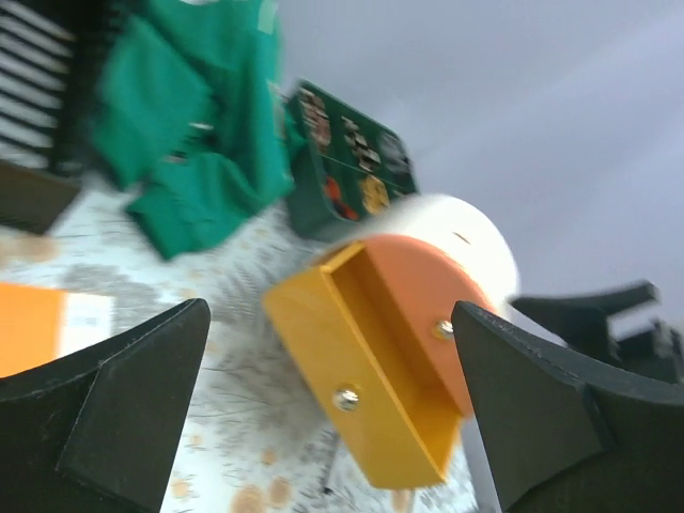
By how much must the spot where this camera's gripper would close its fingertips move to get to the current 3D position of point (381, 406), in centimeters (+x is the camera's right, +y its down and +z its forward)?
(4.2, 10.7, 20.9)

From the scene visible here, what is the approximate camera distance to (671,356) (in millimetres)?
351

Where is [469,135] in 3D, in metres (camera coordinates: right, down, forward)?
(0.299, -0.275, 0.918)

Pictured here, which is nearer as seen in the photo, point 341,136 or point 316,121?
point 316,121

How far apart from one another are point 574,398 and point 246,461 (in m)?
0.410

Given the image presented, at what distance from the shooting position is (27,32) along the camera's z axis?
40.7cm

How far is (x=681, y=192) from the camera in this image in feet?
2.168

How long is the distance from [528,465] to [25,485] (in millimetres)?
98

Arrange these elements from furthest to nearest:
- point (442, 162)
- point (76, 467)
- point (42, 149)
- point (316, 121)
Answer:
point (442, 162), point (316, 121), point (42, 149), point (76, 467)

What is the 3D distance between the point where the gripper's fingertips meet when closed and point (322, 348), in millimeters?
225

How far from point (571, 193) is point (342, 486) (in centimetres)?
63.7

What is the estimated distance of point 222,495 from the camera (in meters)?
0.390

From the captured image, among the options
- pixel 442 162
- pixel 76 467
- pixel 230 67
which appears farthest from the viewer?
pixel 442 162

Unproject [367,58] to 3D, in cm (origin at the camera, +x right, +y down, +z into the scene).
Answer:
(5.7, -34.1, 70.4)

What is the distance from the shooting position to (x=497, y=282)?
1.381 ft

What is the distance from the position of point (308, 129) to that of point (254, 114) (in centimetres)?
12.8

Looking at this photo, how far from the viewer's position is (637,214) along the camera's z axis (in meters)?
0.693

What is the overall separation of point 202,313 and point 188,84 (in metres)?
0.374

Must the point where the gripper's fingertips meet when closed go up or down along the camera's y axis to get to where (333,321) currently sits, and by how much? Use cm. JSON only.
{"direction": "down", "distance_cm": 3.3}

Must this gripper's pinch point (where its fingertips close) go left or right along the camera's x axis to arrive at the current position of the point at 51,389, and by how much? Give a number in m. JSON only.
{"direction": "left", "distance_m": 0.047}

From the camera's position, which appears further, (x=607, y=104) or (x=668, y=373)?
(x=607, y=104)

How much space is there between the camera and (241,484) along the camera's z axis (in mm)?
408

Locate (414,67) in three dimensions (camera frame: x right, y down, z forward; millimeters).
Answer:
(143, -343, 743)

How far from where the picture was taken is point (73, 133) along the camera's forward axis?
370 mm

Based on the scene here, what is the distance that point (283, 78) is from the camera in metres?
0.713

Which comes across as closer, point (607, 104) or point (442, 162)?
point (607, 104)

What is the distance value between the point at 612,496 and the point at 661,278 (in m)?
0.756
